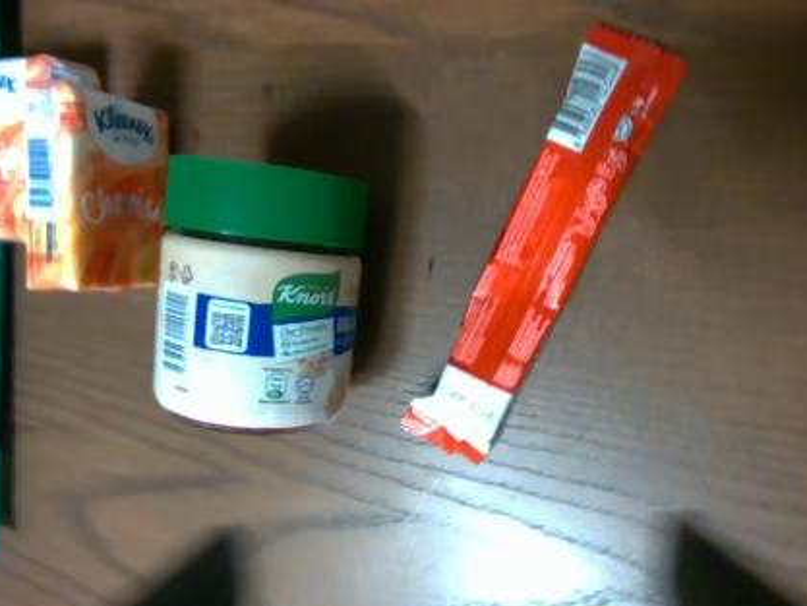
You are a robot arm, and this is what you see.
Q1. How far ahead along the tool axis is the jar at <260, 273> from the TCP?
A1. ~10.7 centimeters

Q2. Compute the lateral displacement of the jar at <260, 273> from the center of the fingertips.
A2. left 5.5 centimeters

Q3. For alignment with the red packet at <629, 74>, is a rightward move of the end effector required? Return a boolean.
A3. true

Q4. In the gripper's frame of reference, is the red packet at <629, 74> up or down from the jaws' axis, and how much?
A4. up 6.7 centimeters

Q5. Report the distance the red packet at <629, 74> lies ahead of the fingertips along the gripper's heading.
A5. ~14.6 centimeters

